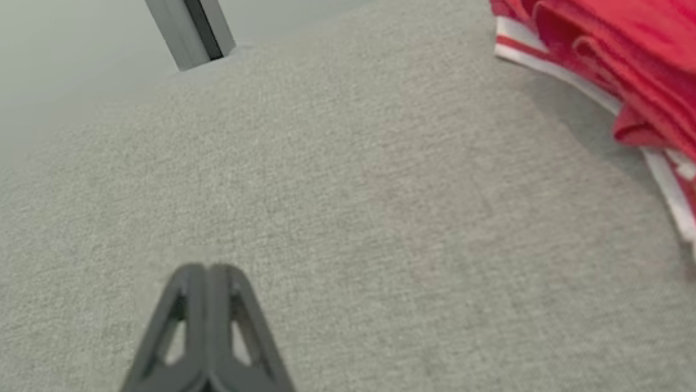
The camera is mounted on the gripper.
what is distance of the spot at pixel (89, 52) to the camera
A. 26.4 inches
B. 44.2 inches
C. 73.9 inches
A

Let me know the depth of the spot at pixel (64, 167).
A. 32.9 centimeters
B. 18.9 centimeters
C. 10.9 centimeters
A

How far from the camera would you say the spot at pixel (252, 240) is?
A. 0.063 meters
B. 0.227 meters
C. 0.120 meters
B

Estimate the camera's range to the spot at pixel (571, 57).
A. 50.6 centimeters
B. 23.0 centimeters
B

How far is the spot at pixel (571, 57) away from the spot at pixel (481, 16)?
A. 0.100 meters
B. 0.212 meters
A

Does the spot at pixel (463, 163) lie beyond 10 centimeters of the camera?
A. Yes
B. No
A

